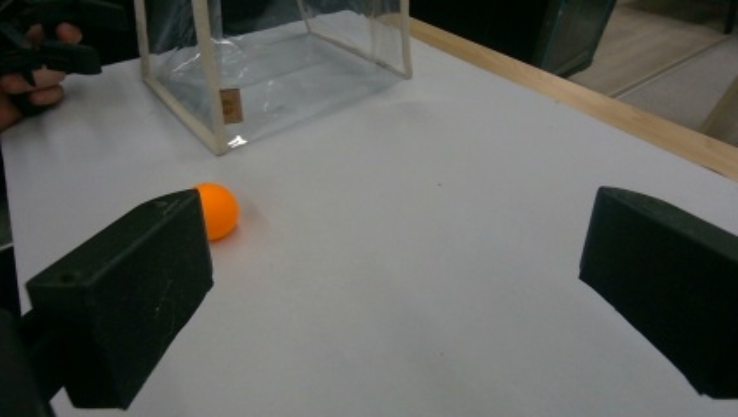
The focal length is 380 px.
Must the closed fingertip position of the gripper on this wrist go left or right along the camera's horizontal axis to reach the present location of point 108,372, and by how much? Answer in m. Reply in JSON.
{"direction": "left", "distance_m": 0.049}

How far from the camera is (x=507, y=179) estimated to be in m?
0.323

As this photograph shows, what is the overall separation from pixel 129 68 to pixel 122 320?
54.2 centimetres

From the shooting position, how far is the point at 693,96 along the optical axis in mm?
1831

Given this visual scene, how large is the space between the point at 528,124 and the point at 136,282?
0.392 metres

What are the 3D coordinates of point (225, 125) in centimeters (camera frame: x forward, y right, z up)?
(33.8, -12.8, 7.4)

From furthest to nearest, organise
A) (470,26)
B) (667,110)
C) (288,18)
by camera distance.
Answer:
(667,110)
(470,26)
(288,18)

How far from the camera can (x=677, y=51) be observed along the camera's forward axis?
2221 mm

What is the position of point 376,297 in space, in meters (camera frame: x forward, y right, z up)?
(0.241, 0.005, -0.057)

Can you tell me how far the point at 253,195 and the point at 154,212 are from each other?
24.2cm

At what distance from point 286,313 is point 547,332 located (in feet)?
0.516

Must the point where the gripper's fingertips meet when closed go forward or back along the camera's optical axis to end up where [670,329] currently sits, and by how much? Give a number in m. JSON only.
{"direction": "back", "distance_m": 0.043}

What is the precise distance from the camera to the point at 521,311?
9.16 inches

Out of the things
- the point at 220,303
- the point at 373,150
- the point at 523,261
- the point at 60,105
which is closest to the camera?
the point at 220,303

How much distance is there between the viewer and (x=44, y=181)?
0.325 m

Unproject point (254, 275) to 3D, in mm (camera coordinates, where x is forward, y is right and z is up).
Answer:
(254, -76, -45)

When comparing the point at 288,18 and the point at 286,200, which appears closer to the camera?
the point at 286,200

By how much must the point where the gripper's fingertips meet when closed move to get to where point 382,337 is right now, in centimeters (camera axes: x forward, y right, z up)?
(10.9, -0.1, -7.0)

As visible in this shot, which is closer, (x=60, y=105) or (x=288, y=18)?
(x=60, y=105)

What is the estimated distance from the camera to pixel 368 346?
8.59 inches

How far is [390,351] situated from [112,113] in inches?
15.40

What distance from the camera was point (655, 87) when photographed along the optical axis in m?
1.891

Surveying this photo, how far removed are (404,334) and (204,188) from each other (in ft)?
0.546

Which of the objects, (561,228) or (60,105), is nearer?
(561,228)

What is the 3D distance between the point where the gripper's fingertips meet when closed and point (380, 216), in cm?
17.9

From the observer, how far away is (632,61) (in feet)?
6.959

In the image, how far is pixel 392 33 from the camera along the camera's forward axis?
0.438 m
